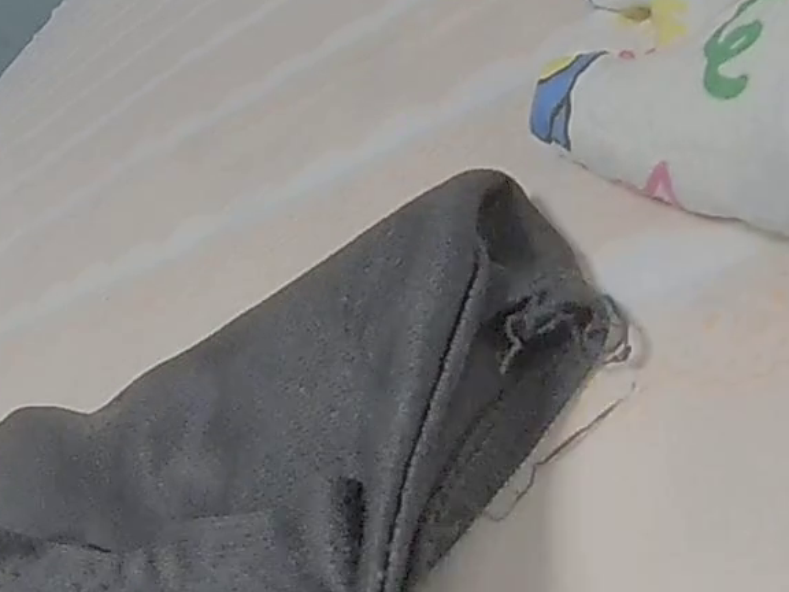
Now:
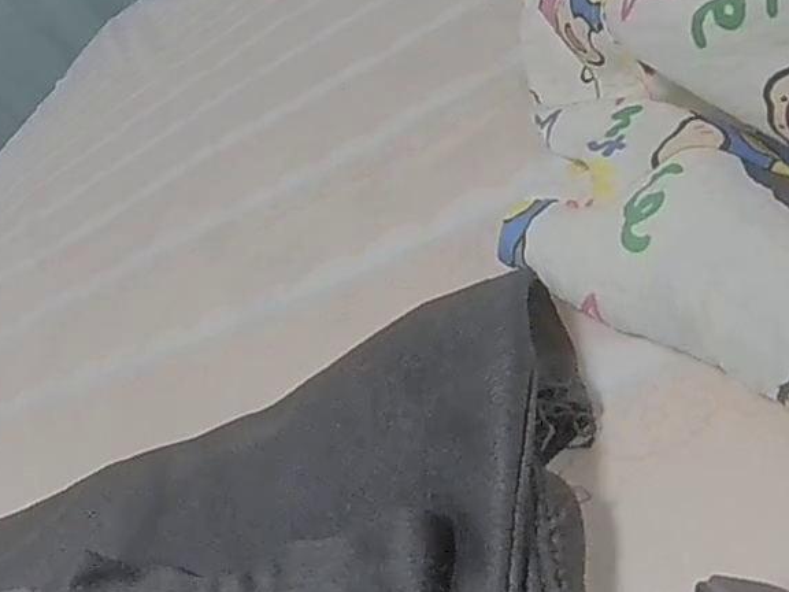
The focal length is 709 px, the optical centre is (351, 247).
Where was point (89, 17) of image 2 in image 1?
out of view
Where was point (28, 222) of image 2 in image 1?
[13, 147]
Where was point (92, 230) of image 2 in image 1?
[73, 147]
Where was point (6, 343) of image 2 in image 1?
out of view
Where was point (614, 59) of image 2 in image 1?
out of view
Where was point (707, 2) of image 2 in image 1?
out of view
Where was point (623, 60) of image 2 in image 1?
out of view
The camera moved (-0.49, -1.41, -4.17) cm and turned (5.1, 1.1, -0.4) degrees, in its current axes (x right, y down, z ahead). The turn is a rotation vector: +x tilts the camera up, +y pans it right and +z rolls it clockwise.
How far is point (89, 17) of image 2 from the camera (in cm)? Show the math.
Match in image 1: out of view, so can't triangulate
Depth by eye ≈ 175.0 cm
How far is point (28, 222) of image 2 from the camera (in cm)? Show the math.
Match in image 1: (13, 147)
Lens distortion: too large to triangulate
Depth by eye ≈ 59.7 cm
